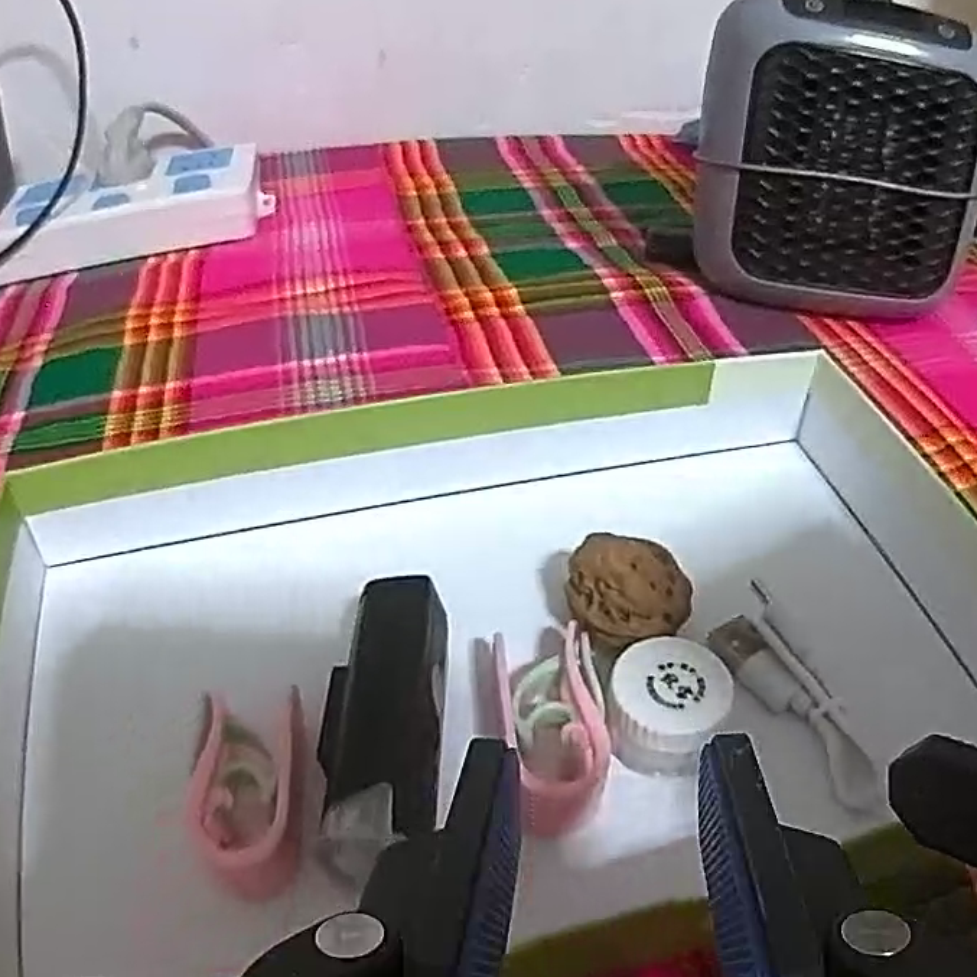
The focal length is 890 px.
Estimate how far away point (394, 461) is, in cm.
23.9
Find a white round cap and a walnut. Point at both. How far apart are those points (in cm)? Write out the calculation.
White round cap: pixel (667, 706), depth ≈ 18.6 cm
Walnut: pixel (631, 579), depth ≈ 20.2 cm
Gap in the image plane ≈ 2.7 cm
Depth gap = 20.2 − 18.6 = 1.6 cm
Straight-line distance = √(gap in the image plane² + depth gap²) = √(2.7² + 1.6²) = 3.1 cm
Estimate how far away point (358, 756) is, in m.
0.161
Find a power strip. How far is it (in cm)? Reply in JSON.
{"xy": [29, 250], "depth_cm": 34.1}
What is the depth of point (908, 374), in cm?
33.5
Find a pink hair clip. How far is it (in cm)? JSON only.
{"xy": [241, 807], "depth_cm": 16.1}
